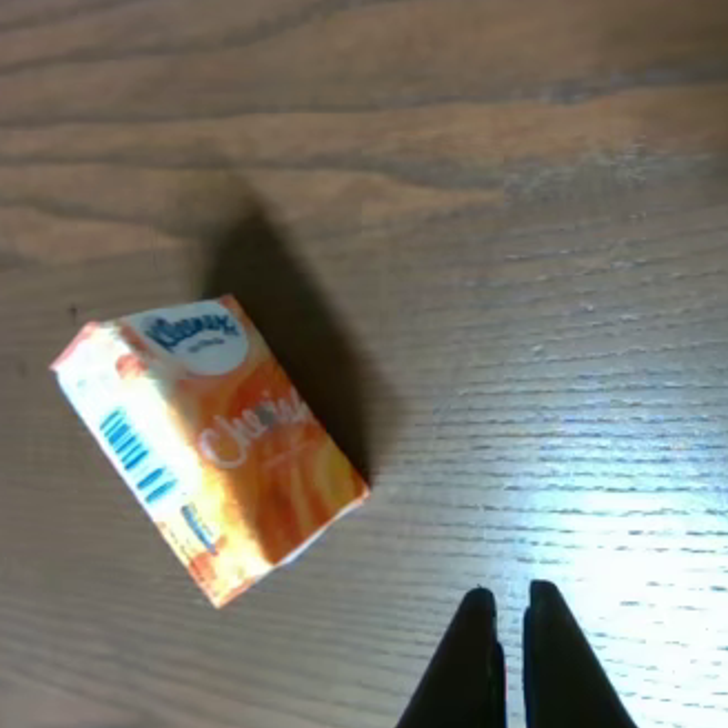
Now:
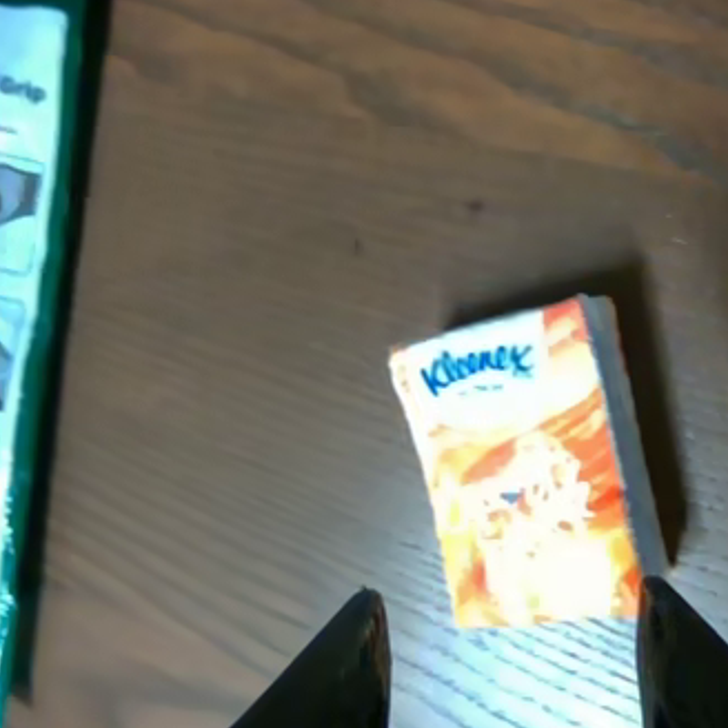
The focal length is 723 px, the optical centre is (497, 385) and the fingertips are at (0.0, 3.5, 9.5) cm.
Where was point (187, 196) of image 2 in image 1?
out of view
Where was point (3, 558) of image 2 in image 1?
out of view
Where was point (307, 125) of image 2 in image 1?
out of view
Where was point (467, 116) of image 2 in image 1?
[38, 247]
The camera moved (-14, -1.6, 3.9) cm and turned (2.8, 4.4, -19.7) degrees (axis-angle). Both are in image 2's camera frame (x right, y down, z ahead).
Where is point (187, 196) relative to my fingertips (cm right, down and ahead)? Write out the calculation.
Match in image 1: out of view, so can't triangulate
Depth ≈ 22.6 cm
Right of the camera = (x − centre x) × depth ÷ focal length = (187 − 497) × 22.6 ÷ 723 = -9.7 cm
Down from the camera = (y − centre y) × depth ÷ focal length = (196 − 385) × 22.6 ÷ 723 = -5.9 cm
From the fingertips = (right, down, depth) − fingertips = (-9.7, -5.9, 22.6) − (0.0, 3.5, 9.5) = (-9.7, -9.4, 13.1) cm
If I closed now, would that point be between the fingertips? no
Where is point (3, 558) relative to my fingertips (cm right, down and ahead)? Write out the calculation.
Match in image 1: out of view, so can't triangulate
Depth ≈ 25.1 cm
Right of the camera ≈ -17.4 cm
Down from the camera ≈ 6.1 cm
From the fingertips = (right, down, depth) − fingertips = (-17.4, 6.1, 25.1) − (0.0, 3.5, 9.5) = (-17.4, 2.6, 15.6) cm
If I closed now, would that point be between the fingertips? no
